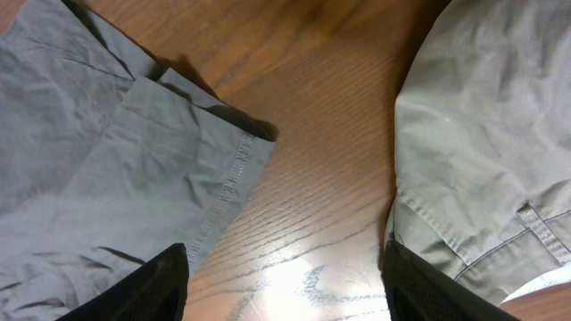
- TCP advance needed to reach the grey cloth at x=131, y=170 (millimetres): 185
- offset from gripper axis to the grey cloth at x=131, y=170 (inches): 6.0 to the left, then 2.3 down
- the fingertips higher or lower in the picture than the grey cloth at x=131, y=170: lower
